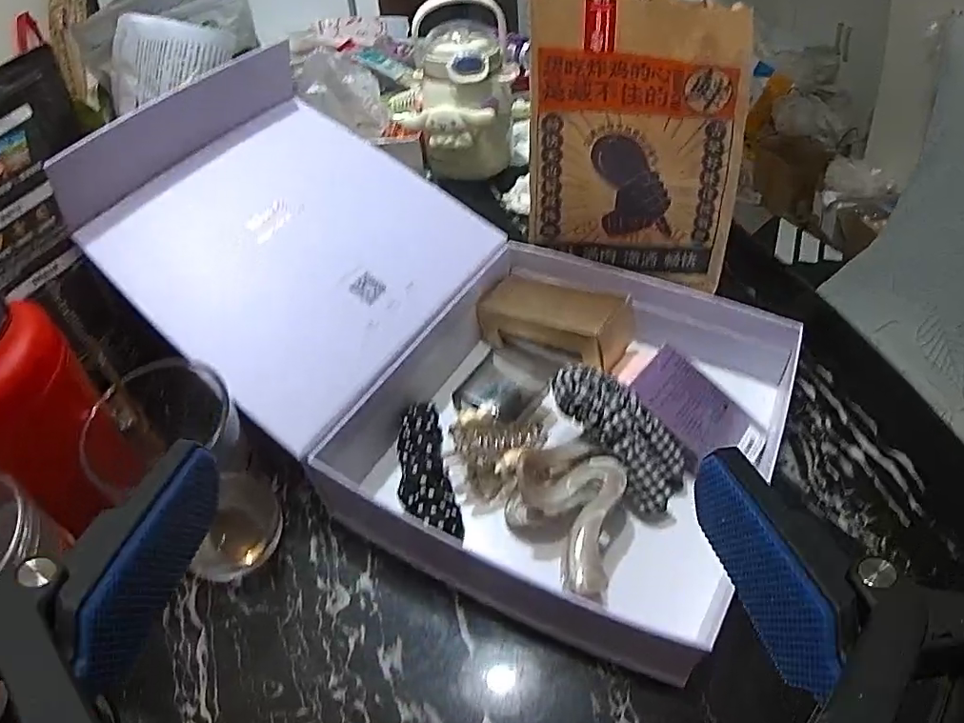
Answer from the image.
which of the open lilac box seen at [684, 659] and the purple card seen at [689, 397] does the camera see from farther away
the purple card
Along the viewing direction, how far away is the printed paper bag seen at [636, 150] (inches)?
15.0 in
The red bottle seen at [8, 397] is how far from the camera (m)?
0.229 m
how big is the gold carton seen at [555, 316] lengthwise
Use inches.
4.2 in
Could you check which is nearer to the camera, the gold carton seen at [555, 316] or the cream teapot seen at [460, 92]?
the gold carton
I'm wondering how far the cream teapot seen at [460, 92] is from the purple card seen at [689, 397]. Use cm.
36.2 cm
